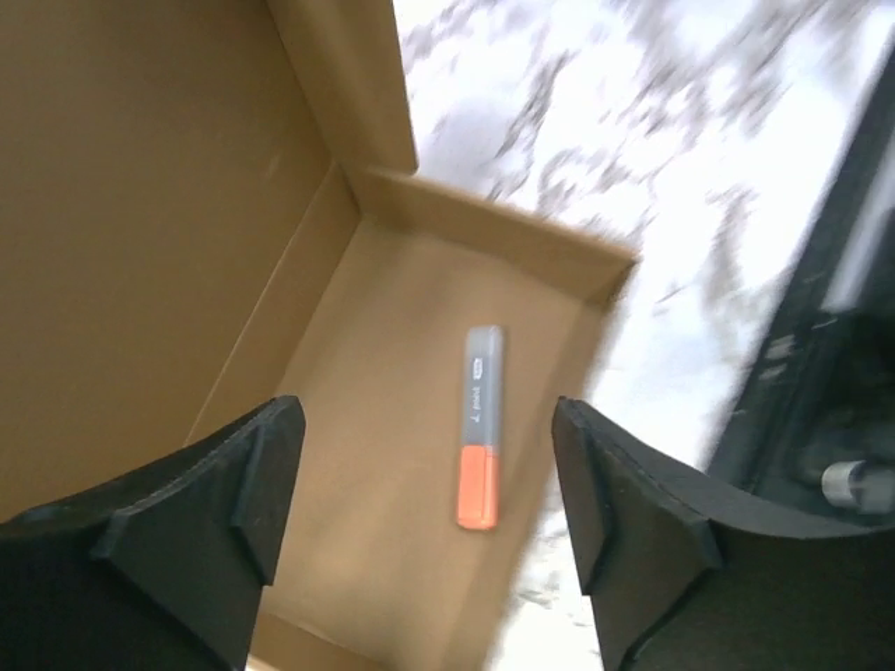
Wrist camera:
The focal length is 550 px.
For the cardboard located at 228,241 to get to the orange marker located at 477,496, it must be dragged across the image to the right.
Looking at the image, the cardboard located at 228,241 is positioned relative to the orange marker located at 477,496 in this vertical direction: up.
